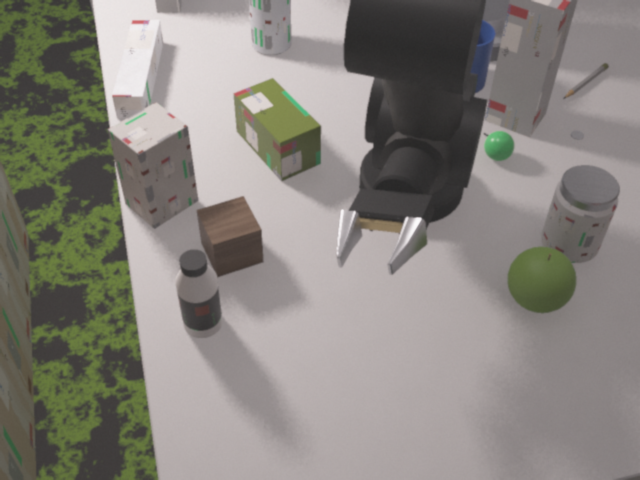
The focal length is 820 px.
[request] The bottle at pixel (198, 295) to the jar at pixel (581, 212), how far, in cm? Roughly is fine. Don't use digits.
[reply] forty-seven centimetres
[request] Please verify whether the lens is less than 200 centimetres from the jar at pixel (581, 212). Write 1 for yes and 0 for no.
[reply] 1
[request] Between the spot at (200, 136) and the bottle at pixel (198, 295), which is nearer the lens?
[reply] the bottle at pixel (198, 295)
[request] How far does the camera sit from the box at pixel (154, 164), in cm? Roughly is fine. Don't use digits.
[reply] one hundred one centimetres
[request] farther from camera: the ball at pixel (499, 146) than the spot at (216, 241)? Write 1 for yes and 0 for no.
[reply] 1
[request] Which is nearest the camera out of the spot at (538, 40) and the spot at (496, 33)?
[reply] the spot at (538, 40)
